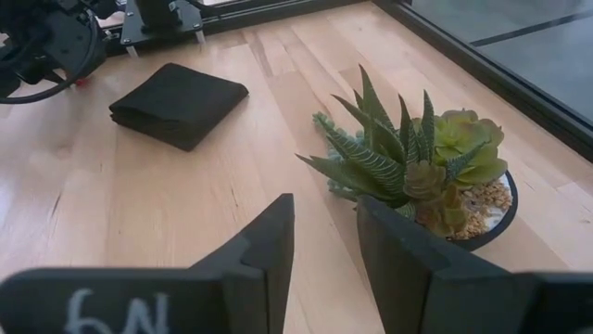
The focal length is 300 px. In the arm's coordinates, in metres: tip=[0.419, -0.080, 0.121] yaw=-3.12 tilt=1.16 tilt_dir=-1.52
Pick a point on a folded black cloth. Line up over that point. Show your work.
Folded black cloth: pixel (178, 102)
Going straight down, the gripper lands at: (327, 328)
Gap right in the image: about -0.145 m
Gap up in the image: about 0.217 m
Image right, in the arm's axes = (cos(yaw), sin(yaw)) = (cos(-3.12), sin(-3.12)) = (-1.000, -0.022)
Image up, in the arm's axes = (-sin(yaw), cos(yaw)) = (0.022, -1.000)
Move = gap right * image right + gap up * image up = -0.145 * (-1.000, -0.022) + 0.217 * (0.022, -1.000) = (0.150, -0.214) m
Goal = tip + move = (0.419, -0.080) + (0.150, -0.214) = (0.569, -0.294) m
Distance to move = sqrt(0.150^2 + (-0.214)^2) = 0.261 m
Lined up before moving (within 0.02 m)? 0.261 >= 0.02, so no
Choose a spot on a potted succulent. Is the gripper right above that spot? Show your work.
Potted succulent: pixel (418, 159)
Going straight down, the gripper lands at: (327, 328)
Gap right in the image: about 0.051 m
Gap up in the image: about 0.049 m
Image right, in the arm's axes = (cos(yaw), sin(yaw)) = (cos(-3.12), sin(-3.12)) = (-1.000, -0.022)
Image up, in the arm's axes = (-sin(yaw), cos(yaw)) = (0.022, -1.000)
Move = gap right * image right + gap up * image up = 0.051 * (-1.000, -0.022) + 0.049 * (0.022, -1.000) = (-0.050, -0.050) m
Goal = tip + move = (0.419, -0.080) + (-0.050, -0.050) = (0.369, -0.130) m
Distance to move = sqrt((-0.050)^2 + (-0.050)^2) = 0.071 m
Lined up (within 0.02 m)? 0.071 >= 0.02, so no
